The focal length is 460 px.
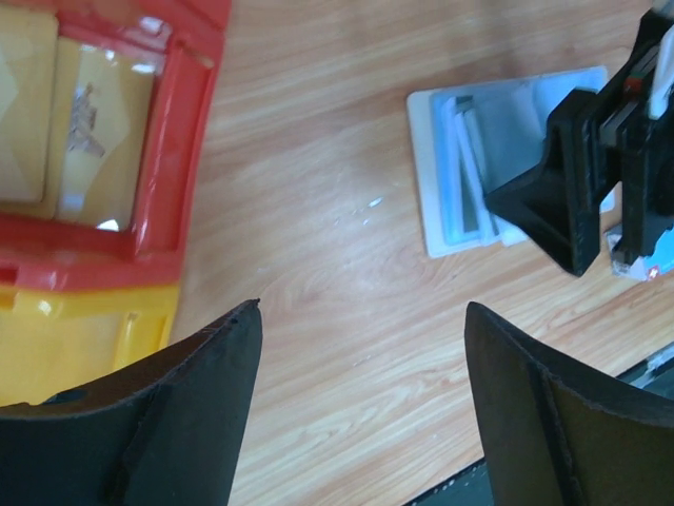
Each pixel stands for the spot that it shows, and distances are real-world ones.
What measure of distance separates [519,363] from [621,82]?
0.15 meters

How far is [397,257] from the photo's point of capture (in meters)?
0.29

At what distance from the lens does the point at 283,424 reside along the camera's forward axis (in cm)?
28.6

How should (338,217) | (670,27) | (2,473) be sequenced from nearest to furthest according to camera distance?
(2,473) < (670,27) < (338,217)

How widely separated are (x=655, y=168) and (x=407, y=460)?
241 millimetres

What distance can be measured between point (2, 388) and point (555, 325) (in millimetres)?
350

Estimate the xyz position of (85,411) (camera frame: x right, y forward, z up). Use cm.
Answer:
(-3.4, 6.4, -2.2)

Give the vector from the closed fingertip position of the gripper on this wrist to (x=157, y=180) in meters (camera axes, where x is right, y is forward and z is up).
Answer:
(-0.088, 0.059, 0.051)

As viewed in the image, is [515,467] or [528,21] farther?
[528,21]

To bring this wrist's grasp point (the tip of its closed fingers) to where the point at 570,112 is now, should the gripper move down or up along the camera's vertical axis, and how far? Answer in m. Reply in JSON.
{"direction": "up", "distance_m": 0.076}

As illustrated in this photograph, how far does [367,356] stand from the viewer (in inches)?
11.65

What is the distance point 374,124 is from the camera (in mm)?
275

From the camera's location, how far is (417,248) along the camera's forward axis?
29.5cm

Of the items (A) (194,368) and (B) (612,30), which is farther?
(B) (612,30)

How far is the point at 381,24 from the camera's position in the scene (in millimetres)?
267

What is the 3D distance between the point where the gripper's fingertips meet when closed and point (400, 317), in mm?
155

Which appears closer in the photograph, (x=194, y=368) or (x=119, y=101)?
(x=194, y=368)

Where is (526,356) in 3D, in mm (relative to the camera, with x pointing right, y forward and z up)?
(41, 95, -22)

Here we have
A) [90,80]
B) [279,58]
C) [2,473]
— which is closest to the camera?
[2,473]

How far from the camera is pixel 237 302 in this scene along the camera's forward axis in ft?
0.88

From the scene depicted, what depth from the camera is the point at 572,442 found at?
7.0cm

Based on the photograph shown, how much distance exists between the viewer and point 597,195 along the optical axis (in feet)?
0.66

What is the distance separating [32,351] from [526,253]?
30.6 cm

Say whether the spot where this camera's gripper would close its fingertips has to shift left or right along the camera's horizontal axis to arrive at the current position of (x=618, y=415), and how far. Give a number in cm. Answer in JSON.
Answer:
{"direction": "right", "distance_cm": 3.1}

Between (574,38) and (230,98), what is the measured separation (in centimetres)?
23.8

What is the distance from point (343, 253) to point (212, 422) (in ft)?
0.61

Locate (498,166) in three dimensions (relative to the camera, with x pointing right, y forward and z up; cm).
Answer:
(10.6, 29.3, 5.7)
